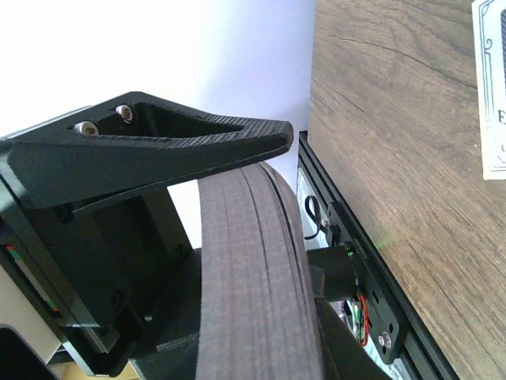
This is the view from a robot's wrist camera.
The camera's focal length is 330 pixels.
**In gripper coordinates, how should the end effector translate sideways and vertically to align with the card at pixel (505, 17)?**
0.102 m right and 0.082 m up

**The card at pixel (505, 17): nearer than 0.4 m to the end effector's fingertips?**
yep

